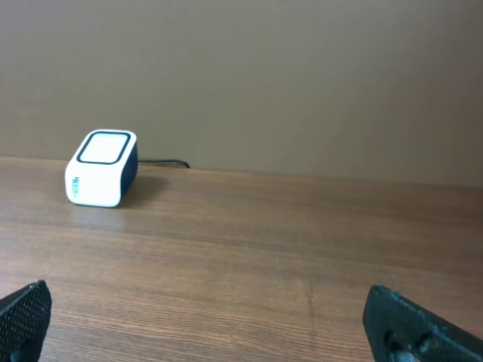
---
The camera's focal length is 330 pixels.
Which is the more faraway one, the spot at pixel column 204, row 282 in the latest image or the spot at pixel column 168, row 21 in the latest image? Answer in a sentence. Measured from the camera, the farther of the spot at pixel column 204, row 282 in the latest image and the spot at pixel column 168, row 21 in the latest image is the spot at pixel column 168, row 21 in the latest image.
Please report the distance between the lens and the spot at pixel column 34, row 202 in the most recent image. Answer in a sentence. The distance between the camera and the spot at pixel column 34, row 202 in the most recent image comes out to 48.5 cm.
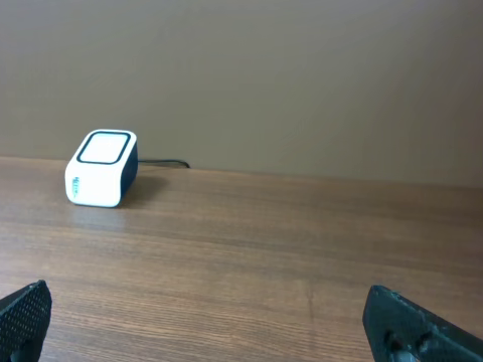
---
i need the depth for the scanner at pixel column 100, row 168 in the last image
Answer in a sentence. Looking through the camera, the scanner at pixel column 100, row 168 in the last image is about 46.9 cm away.
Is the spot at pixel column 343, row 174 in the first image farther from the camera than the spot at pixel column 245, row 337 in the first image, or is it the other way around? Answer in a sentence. When the spot at pixel column 343, row 174 in the first image and the spot at pixel column 245, row 337 in the first image are compared by camera distance, the farther is the spot at pixel column 343, row 174 in the first image.
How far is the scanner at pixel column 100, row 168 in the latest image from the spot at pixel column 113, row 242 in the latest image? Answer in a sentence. The direct distance between the scanner at pixel column 100, row 168 in the latest image and the spot at pixel column 113, row 242 in the latest image works out to 12.2 cm.
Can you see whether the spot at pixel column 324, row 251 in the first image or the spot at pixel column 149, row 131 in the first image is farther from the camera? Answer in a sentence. Between the spot at pixel column 149, row 131 in the first image and the spot at pixel column 324, row 251 in the first image, the one that lies farther from the camera is the spot at pixel column 149, row 131 in the first image.
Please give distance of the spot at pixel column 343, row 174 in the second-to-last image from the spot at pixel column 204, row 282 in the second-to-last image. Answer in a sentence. A straight line from the spot at pixel column 343, row 174 in the second-to-last image to the spot at pixel column 204, row 282 in the second-to-last image would be 37.8 cm long.
